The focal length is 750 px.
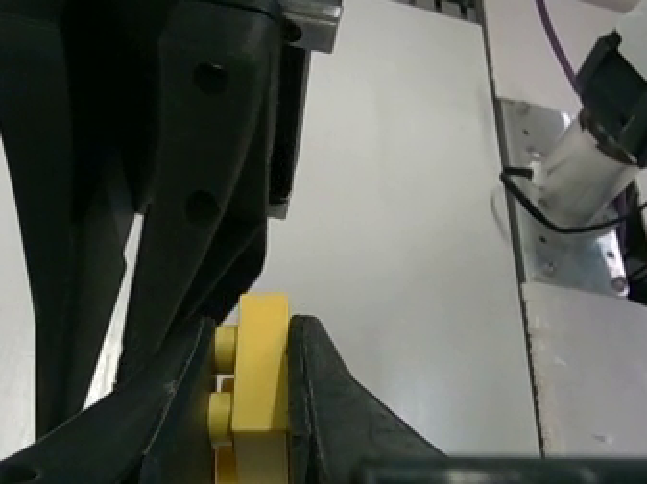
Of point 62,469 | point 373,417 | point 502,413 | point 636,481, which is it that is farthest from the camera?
point 502,413

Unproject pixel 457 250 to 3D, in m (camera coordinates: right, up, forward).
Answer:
(0.103, -0.007, 0.588)

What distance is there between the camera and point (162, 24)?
0.16 metres

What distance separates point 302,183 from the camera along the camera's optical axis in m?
0.58

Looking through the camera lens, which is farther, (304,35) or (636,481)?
(304,35)

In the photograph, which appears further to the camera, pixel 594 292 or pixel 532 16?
pixel 532 16

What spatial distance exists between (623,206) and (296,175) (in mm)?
283

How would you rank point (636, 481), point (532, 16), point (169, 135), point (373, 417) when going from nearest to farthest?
1. point (636, 481)
2. point (373, 417)
3. point (169, 135)
4. point (532, 16)

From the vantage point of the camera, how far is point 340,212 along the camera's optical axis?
57.5cm

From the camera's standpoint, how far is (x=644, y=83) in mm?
518

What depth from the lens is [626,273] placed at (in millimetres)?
627

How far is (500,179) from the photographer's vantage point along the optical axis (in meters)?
0.65

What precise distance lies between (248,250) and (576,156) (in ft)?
1.46

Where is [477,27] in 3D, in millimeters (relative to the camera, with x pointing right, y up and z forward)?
(155, 218, 776)

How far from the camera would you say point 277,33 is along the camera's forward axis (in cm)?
15.6

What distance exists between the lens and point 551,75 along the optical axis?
2.466 ft

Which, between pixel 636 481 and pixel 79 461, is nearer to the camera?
pixel 636 481

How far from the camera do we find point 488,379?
20.78 inches

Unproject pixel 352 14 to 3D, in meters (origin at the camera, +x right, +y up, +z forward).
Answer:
(0.027, 0.219, 0.728)

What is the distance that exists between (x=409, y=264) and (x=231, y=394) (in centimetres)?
44.2

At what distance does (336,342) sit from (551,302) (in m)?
0.18

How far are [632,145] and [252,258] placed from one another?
0.41 meters

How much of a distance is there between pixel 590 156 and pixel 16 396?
441 mm
